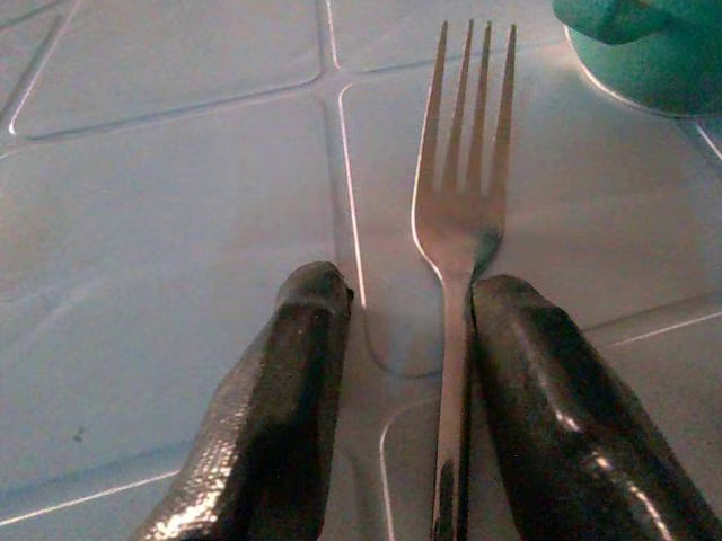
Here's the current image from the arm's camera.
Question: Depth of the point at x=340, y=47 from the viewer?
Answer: 6in

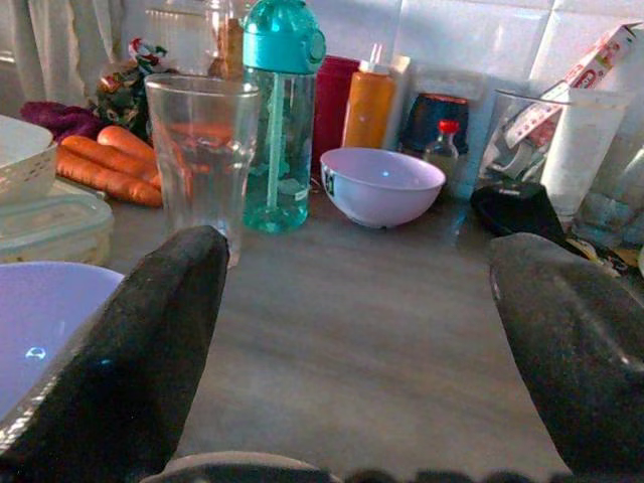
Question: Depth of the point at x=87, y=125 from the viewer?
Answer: 22in

